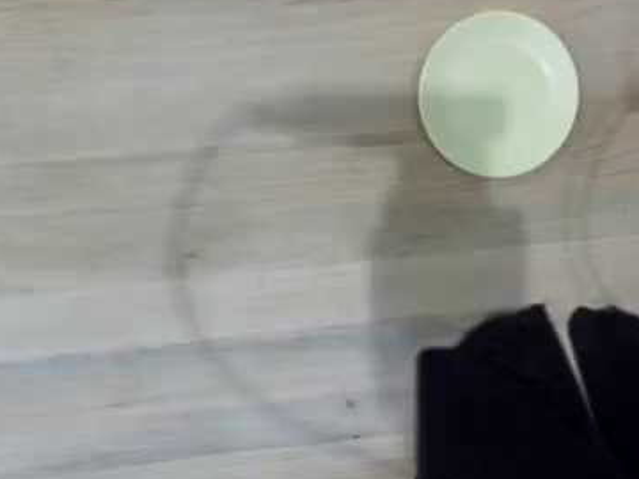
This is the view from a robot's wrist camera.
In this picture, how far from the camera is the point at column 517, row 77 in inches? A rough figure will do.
about 18 in

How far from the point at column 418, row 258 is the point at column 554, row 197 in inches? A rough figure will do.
about 4 in

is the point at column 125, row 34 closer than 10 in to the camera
no

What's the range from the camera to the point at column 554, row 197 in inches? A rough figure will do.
about 18 in

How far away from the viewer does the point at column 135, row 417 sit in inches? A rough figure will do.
about 20 in

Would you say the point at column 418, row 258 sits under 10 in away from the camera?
no

